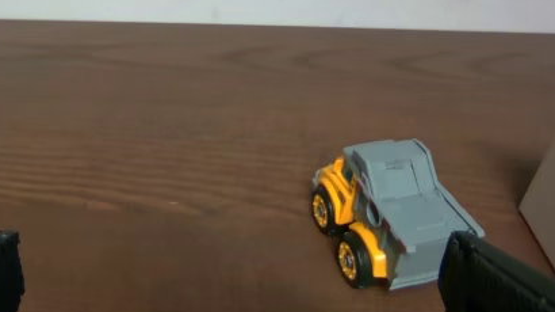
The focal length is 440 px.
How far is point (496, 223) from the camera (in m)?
0.32
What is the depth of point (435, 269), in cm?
24.6
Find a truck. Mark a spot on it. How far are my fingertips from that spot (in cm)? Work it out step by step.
Where the fingertips would meet: at (221, 255), depth ≈ 9.5 cm
Truck: at (382, 206), depth ≈ 24.7 cm
Forward = object depth - fingertip depth = 24.7 - 9.5 = 15.2 cm
Right of the fingertips ≈ 8.9 cm
Down from the fingertips ≈ 2.6 cm
Total distance = √(forward² + right² + down²) = √(15.2² + 8.9² + 2.6²) = 17.8 cm
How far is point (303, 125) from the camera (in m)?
0.42
